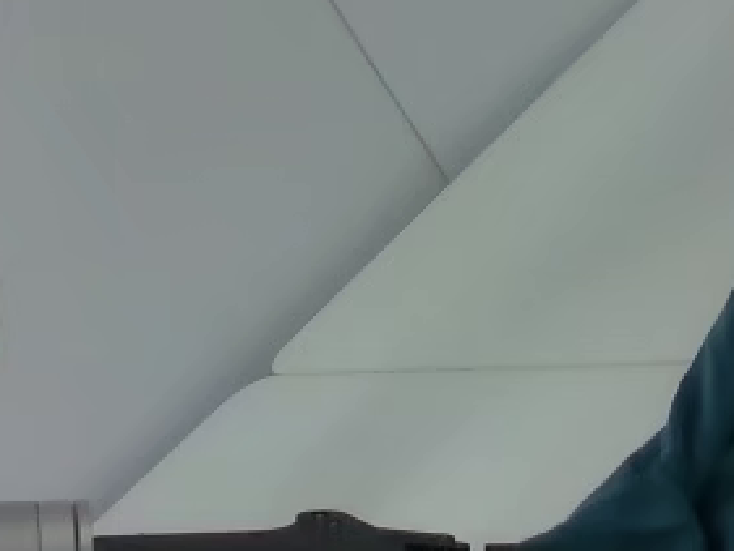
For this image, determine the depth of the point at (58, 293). about 37.9 inches
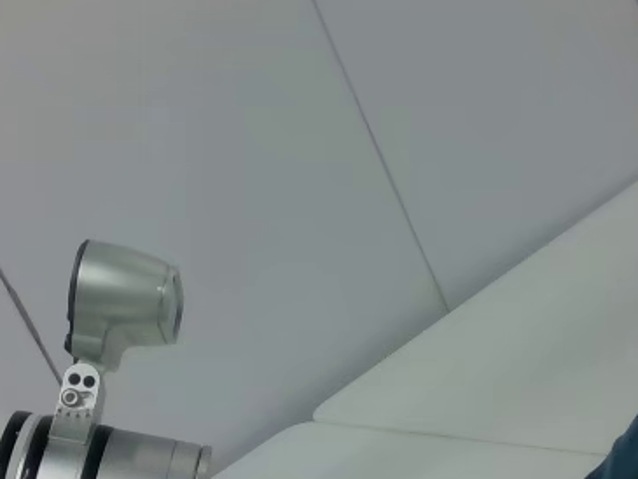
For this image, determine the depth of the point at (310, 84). about 40.1 inches
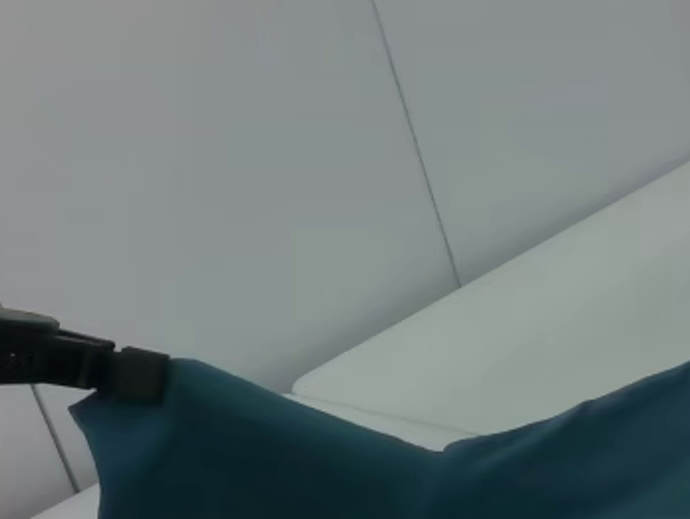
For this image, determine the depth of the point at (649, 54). about 46.5 inches
